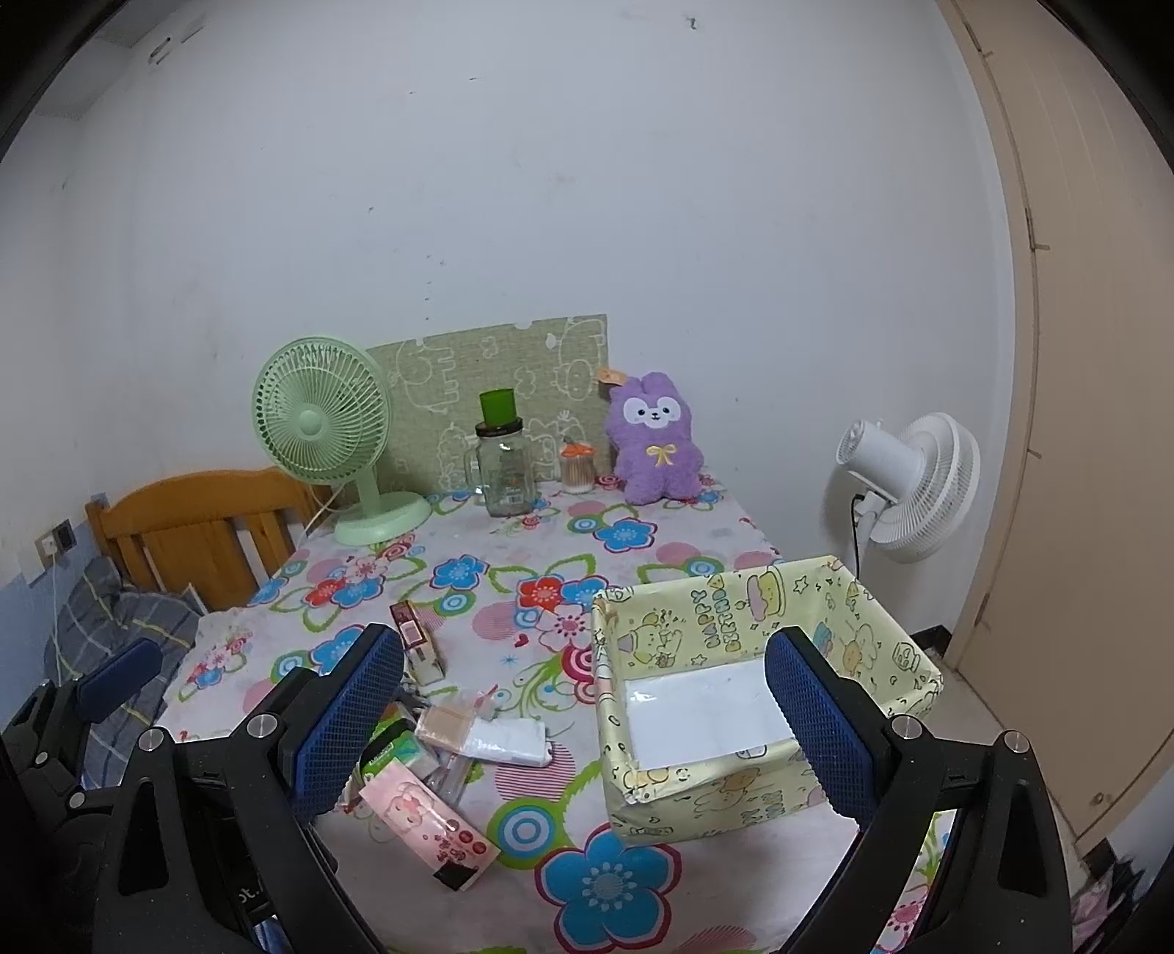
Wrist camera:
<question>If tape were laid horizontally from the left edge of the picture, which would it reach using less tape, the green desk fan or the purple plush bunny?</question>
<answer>The green desk fan.</answer>
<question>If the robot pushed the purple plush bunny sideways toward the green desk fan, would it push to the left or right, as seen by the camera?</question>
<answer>Left.</answer>
